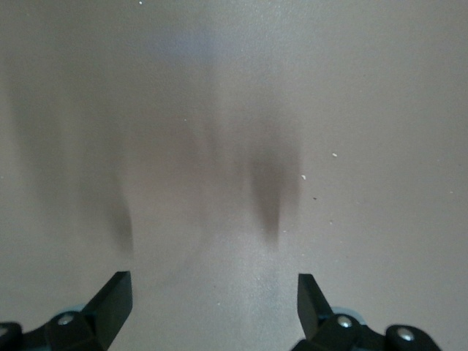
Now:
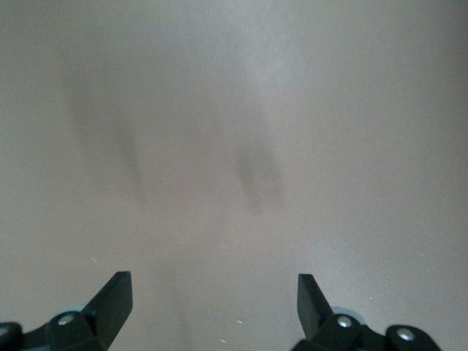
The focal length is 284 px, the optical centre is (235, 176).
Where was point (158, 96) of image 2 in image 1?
out of view
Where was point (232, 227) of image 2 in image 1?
[375, 17]
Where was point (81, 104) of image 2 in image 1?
out of view
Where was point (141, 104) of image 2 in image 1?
out of view
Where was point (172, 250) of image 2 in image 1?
[275, 26]
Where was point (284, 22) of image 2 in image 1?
out of view
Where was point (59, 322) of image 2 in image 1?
on the gripper
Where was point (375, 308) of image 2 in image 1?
out of view
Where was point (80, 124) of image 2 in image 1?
out of view
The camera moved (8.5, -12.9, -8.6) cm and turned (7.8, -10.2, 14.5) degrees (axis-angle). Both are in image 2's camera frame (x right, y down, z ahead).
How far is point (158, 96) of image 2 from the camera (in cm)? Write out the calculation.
Same point in image 1: out of view, so can't triangulate
Estimated depth ≈ 23.7 cm
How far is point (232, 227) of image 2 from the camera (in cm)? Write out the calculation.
Same point in image 1: (375, 17)
Lens distortion: small
With the camera's turn undone = (375, 17) rotated by (-7.8, 10.2, -14.5) degrees = (388, 16)
Disparity in y = 16 − 227 = -211 px
Pixels from centre = 16 − 176 = -160 px
Depth = (focal length × move down − pixels from centre × move ahead) ÷ disparity = (284 × (-12.9) − (-160) × (-8.6)) ÷ (-211) = (-3663.6 − 1376) ÷ (-211) = -5039.6 ÷ (-211) = 23.9 cm
